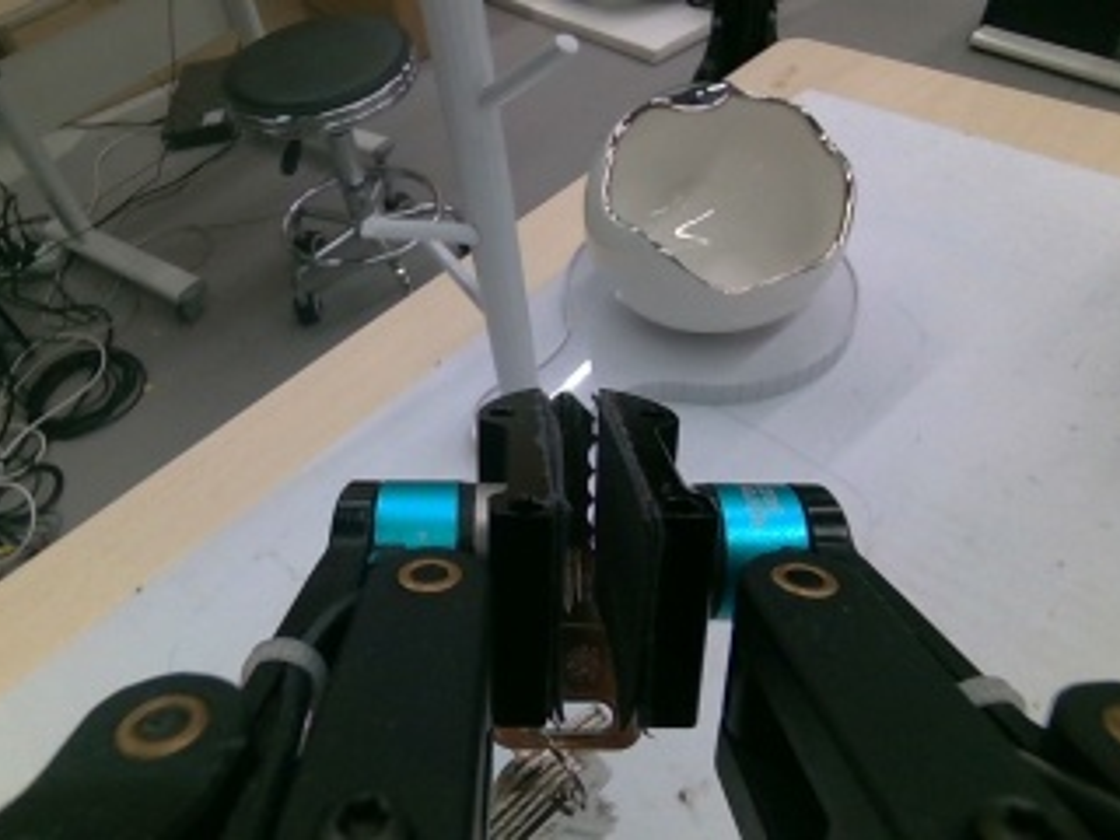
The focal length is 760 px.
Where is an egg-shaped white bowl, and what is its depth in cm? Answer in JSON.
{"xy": [722, 173], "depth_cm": 42.6}
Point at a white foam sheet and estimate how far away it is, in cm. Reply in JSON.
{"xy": [1013, 428], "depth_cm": 37.1}
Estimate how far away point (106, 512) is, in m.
0.426
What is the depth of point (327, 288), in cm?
154.0
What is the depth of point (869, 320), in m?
0.429
